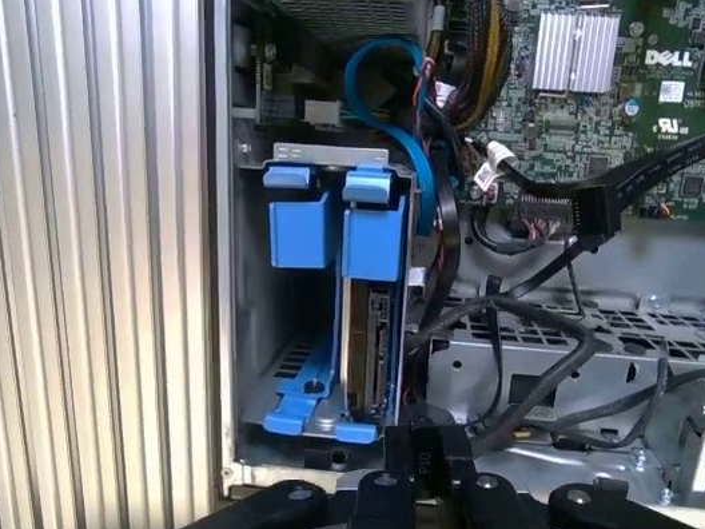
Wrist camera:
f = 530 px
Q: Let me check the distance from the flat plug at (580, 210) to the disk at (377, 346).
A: Around 9.5 centimetres, point to point.
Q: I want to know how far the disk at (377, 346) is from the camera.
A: 21.2 centimetres from the camera.
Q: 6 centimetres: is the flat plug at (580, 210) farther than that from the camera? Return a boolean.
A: true
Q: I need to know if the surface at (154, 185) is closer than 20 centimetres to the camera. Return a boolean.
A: false
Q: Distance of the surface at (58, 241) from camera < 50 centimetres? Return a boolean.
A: true
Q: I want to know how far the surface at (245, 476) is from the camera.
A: Looks like 22.3 centimetres.
